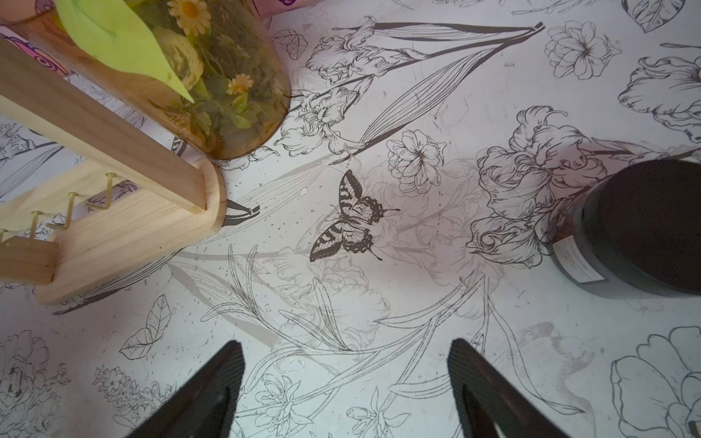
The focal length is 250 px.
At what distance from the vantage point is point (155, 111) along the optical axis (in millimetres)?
224

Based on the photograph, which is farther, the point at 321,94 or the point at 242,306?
the point at 321,94

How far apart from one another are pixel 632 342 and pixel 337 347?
0.667ft

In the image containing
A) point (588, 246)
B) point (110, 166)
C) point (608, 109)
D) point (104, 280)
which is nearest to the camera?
point (588, 246)

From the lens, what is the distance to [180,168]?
0.25 metres

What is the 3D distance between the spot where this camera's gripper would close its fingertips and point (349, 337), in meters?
0.12

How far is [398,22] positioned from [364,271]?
0.28m

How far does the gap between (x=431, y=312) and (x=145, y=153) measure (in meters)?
0.27

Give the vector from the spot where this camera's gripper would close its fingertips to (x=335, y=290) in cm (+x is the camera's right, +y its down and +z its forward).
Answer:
(-0.9, 1.2, 12.5)

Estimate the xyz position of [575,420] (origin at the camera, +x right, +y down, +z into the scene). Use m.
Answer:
(0.150, 0.124, 0.159)

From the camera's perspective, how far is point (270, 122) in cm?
27.4

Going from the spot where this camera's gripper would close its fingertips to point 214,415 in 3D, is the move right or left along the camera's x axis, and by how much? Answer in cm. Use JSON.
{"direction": "left", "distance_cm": 4.3}

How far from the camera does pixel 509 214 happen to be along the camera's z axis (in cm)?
20.5

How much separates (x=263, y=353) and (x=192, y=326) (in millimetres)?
81

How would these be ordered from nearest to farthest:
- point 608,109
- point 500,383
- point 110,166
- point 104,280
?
point 500,383, point 110,166, point 608,109, point 104,280

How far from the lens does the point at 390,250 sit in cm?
21.9

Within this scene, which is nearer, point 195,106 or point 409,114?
point 195,106

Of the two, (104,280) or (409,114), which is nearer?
(409,114)

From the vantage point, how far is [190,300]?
0.823 ft

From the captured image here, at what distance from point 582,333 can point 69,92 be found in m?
0.38

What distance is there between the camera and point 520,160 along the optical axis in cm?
21.6

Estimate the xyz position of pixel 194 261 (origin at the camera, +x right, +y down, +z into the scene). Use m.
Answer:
(-0.161, 0.046, 0.264)

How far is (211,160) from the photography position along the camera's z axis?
29.8cm

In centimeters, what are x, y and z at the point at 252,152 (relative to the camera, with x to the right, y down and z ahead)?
(-10.8, -6.8, 28.7)

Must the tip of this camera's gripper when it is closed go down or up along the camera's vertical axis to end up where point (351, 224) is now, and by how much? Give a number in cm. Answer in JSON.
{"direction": "up", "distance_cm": 4.2}

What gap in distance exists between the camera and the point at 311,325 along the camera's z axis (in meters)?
0.22

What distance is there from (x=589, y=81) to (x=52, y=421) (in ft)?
1.96
